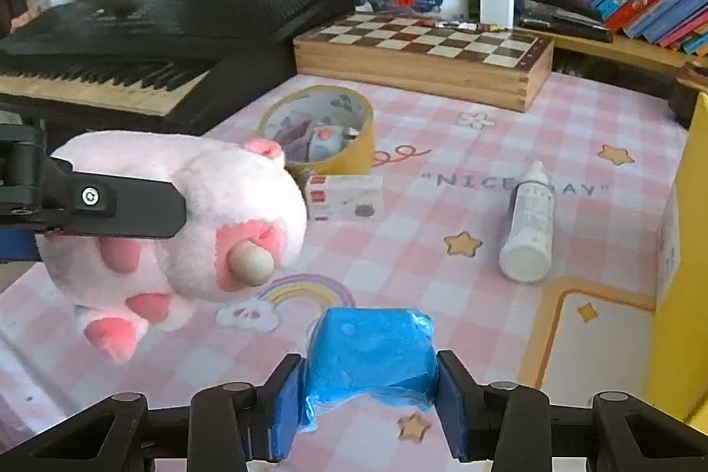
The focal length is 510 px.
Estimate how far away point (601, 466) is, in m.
0.072
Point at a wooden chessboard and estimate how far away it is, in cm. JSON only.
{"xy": [423, 53], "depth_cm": 51.6}
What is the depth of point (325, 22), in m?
0.651
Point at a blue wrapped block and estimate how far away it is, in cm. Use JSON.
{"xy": [370, 356], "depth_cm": 12.1}
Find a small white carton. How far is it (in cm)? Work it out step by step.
Position in the image: (346, 197)
Endpoints: (344, 174), (345, 220)
Apparent size = √((345 - 344)² + (220 - 174)²) = 46 px
Real size ≈ 3.4 cm
Depth = focal length × real size / apparent size = 510 × 3.4 / 46 = 37.7 cm
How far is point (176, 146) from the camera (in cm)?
17.1
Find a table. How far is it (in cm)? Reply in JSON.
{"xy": [606, 128], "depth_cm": 47.3}
